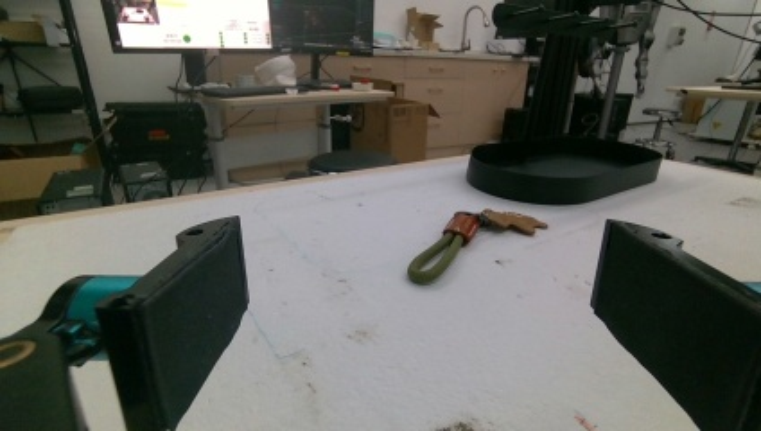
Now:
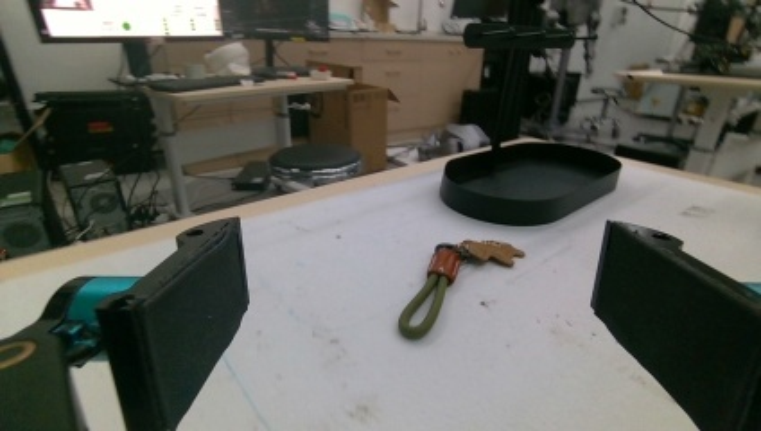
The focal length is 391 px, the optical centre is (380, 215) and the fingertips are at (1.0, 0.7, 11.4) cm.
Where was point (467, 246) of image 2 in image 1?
[487, 214]
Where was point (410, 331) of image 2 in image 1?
[418, 276]
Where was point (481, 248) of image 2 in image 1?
[502, 217]
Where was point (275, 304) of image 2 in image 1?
[290, 250]
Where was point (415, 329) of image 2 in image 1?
[423, 274]
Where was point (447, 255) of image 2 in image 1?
[465, 219]
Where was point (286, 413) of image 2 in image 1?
[286, 331]
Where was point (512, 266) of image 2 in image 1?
[533, 235]
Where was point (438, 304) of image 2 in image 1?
[450, 256]
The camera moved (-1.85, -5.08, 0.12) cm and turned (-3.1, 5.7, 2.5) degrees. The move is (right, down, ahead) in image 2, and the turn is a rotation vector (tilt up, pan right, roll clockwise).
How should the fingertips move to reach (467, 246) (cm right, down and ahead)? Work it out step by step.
Match in image 1: (487, 214)
Lens distortion: small
Without the rotation = (487, 214) rotated by (3.1, -5.7, -2.5) degrees = (446, 189)
Parallax in y = 189 − 246 = -57 px
Pixels from centre = 189 − 215 = -26 px
Depth = (focal length × move down − pixels from centre × move ahead) / parallax = (391 × (-5.08) − (-26) × 0.12) / (-57) = (-1986.28 − (-3.12)) / (-57) = -1983.16 / (-57) = 34.8 cm
Right of the camera = (x − centre x) × depth / focal length = (467 − 380) × 34.8 / 391 = 7.7 cm
Down from the camera = (y − centre y) × depth / focal length = (246 − 215) × 34.8 / 391 = 2.8 cm
Offset = (right, down, depth) − fingertips = (7.7, 2.8, 34.8) − (1.0, 0.7, 11.4) = (6.7, 2.1, 23.4) cm
Between the fingers? no
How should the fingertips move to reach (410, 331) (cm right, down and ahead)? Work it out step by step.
Match in image 1: (418, 276)
Lens distortion: small
Without the rotation = (418, 276) rotated by (3.1, -5.7, -2.5) degrees = (381, 253)
Parallax in y = 253 − 331 = -78 px
Pixels from centre = 253 − 215 = 38 px
Depth = (focal length × move down − pixels from centre × move ahead) / parallax = (391 × (-5.08) − 38 × 0.12) / (-78) = (-1986.28 − 4.56) / (-78) = -1990.84 / (-78) = 25.5 cm
Right of the camera = (x − centre x) × depth / focal length = (410 − 380) × 25.5 / 391 = 2.0 cm
Down from the camera = (y − centre y) × depth / focal length = (331 − 215) × 25.5 / 391 = 7.6 cm
Offset = (right, down, depth) − fingertips = (2.0, 7.6, 25.5) − (1.0, 0.7, 11.4) = (1.0, 6.9, 14.1) cm
Between the fingers? no
